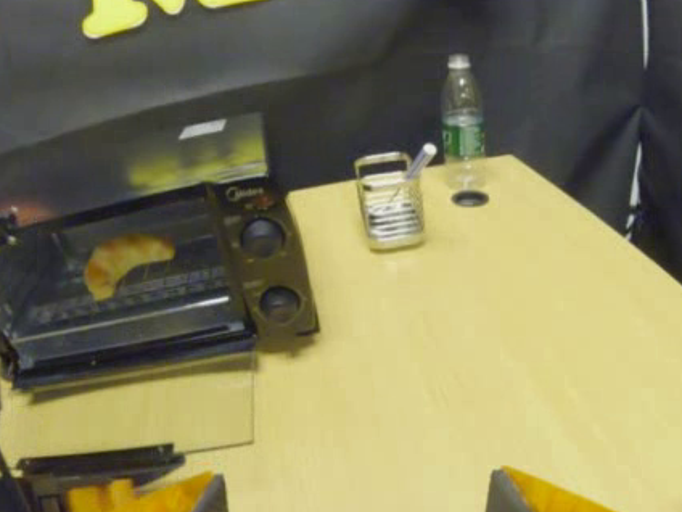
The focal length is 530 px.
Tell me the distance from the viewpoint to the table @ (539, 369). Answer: 42.0 centimeters
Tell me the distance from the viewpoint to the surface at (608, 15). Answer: 82.9 centimeters
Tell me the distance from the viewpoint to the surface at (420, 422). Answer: 39.2 centimeters
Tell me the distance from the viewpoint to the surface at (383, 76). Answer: 84.2 centimeters
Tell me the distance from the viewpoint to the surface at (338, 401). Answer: 42.6 centimeters
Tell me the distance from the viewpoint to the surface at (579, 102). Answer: 91.2 centimeters
